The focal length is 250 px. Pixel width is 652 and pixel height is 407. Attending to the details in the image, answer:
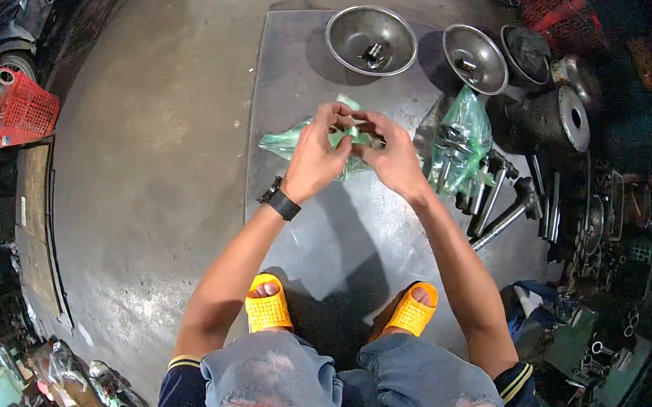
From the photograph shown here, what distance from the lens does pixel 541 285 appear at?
0.51 m

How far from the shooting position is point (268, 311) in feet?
1.55

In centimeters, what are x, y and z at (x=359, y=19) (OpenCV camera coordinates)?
(8.1, -43.2, 45.5)

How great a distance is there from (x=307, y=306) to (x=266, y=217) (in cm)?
30.9

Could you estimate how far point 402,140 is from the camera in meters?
0.31

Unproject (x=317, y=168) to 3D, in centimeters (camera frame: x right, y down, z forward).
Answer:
(-1.0, -4.2, 29.3)

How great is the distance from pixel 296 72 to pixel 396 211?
38.0cm

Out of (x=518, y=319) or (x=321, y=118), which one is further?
(x=518, y=319)

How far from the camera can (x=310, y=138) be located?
28.7cm

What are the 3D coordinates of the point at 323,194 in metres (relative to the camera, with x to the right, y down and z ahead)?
(-0.005, -0.018, 0.506)

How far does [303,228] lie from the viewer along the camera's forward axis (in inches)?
19.89

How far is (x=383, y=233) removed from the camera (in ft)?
1.68

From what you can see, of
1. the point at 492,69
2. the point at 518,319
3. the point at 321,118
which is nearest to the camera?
the point at 321,118

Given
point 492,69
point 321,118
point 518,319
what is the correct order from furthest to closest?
point 518,319, point 492,69, point 321,118

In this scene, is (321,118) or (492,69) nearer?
(321,118)

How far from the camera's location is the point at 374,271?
1.684 ft

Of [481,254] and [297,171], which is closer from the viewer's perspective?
[297,171]

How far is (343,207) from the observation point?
50.6 centimetres

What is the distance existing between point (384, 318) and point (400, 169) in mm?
381

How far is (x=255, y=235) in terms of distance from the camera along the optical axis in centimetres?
28.0

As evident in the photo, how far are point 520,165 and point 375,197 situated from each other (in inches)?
18.73

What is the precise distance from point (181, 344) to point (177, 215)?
0.38 metres

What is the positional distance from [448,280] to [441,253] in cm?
4.4
